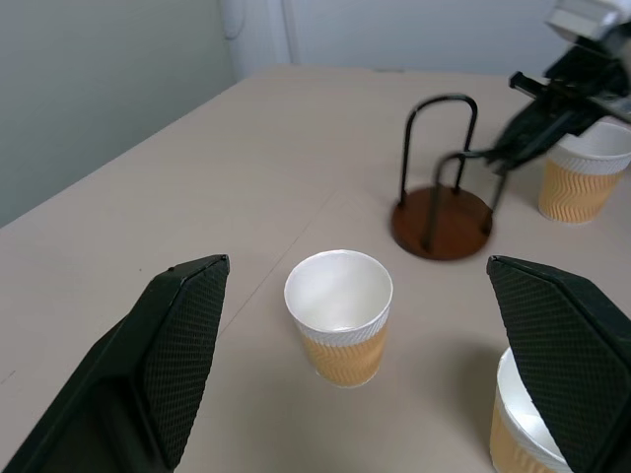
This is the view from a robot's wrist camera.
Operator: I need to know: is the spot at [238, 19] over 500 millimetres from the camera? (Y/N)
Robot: Y
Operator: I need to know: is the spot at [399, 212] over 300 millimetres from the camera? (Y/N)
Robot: Y
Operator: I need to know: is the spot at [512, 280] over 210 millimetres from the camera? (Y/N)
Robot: N
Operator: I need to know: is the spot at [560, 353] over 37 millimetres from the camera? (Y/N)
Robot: Y
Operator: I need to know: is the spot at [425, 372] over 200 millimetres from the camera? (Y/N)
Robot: Y
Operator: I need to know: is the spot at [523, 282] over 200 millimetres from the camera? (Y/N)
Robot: N
